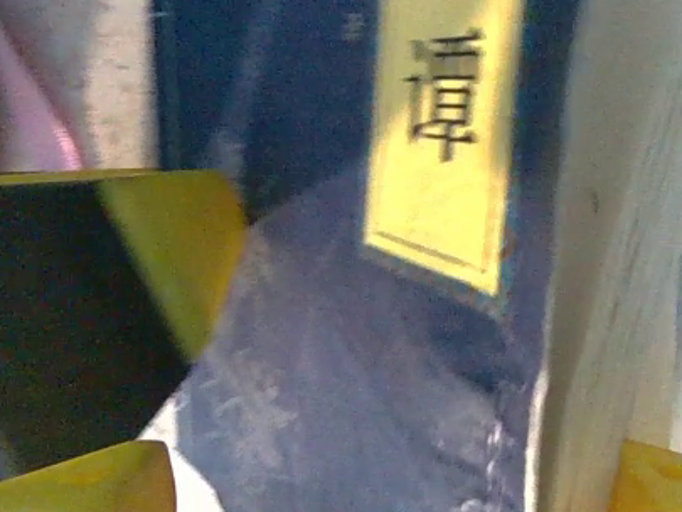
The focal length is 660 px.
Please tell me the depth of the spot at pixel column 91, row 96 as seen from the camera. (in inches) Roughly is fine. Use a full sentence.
Along the camera's viewing axis, the spot at pixel column 91, row 96 is 7 in out.
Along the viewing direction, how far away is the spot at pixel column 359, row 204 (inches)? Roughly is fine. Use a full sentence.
The z-distance from the camera to the spot at pixel column 359, row 204 is 5 in.
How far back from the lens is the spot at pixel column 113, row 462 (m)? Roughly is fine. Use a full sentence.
The spot at pixel column 113, row 462 appears at a camera distance of 0.08 m.
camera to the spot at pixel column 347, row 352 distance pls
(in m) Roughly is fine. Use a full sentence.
From the lens, the spot at pixel column 347, row 352 is about 0.13 m away.
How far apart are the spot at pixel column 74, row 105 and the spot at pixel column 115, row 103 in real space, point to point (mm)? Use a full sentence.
The spot at pixel column 74, row 105 and the spot at pixel column 115, row 103 are 18 mm apart.
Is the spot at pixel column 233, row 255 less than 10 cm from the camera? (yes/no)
No
